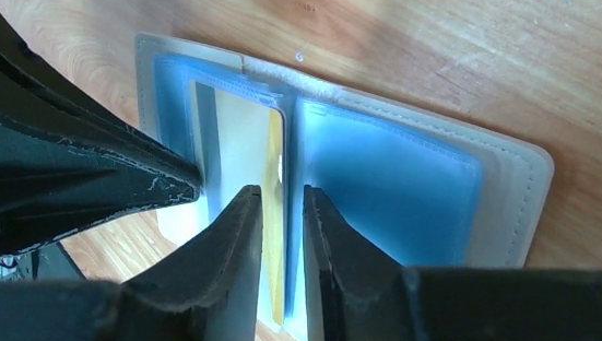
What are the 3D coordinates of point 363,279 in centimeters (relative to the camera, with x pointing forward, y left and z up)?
(7.7, -1.0, -1.7)

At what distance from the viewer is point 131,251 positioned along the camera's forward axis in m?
0.282

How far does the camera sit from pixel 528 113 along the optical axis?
10.9cm

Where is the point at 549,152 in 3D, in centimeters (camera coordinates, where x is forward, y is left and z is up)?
(10.9, -5.6, 0.4)

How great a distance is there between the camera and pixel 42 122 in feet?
0.463

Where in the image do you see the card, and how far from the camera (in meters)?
[244, 132], 0.167 meters

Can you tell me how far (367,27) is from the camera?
0.129 m

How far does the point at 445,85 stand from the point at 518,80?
0.018 metres

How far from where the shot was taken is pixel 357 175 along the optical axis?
0.460 feet

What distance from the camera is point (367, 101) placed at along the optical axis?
0.132 meters

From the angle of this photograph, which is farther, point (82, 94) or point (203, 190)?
point (203, 190)

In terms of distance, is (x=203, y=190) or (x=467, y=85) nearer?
(x=467, y=85)

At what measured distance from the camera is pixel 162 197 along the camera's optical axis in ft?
0.611

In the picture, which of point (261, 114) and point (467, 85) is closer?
point (467, 85)

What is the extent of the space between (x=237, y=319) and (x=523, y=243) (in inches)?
2.94

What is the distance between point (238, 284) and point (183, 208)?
13.7 centimetres

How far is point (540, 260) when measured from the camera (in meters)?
0.118

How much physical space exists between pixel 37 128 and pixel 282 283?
0.099 metres
